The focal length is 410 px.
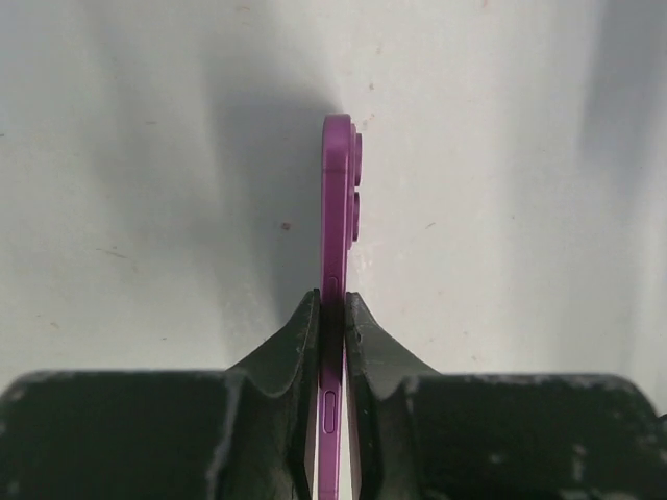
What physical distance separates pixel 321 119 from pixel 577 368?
0.251m

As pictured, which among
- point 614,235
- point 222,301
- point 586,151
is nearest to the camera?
point 222,301

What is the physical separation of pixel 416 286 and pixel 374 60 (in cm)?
11.2

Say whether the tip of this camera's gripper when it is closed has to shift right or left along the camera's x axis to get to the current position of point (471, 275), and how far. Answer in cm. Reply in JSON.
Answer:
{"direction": "right", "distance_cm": 7.8}

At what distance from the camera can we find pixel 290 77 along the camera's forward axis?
0.164 m

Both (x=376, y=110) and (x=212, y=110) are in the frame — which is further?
(x=376, y=110)

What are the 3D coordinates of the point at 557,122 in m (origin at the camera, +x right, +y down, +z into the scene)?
(0.118, -0.067, 0.213)

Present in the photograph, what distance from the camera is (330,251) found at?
0.108 metres

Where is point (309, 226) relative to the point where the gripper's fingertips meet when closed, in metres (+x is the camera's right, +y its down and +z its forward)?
(-0.010, -0.028, 0.037)

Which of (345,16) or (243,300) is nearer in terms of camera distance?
(345,16)

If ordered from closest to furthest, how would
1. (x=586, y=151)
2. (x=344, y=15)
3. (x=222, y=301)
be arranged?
(x=344, y=15)
(x=222, y=301)
(x=586, y=151)

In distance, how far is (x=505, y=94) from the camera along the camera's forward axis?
198 millimetres

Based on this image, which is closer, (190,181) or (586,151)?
(190,181)

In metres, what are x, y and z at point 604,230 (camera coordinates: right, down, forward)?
(0.168, -0.011, 0.249)

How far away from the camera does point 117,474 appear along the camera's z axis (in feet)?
0.097

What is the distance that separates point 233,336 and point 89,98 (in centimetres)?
11.4

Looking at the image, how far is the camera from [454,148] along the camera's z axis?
198mm

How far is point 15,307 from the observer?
157 millimetres

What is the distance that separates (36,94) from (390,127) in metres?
0.136

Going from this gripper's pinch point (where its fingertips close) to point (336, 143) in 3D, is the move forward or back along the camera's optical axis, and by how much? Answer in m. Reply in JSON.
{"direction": "back", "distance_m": 0.049}

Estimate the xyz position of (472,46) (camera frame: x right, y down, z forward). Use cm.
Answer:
(6.3, -9.3, 18.5)

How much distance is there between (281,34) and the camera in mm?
158

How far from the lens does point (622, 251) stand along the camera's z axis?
26.0cm

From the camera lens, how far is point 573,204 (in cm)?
23.4

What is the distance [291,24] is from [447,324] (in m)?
0.170

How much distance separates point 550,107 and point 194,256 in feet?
0.631

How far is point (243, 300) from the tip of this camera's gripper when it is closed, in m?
0.055
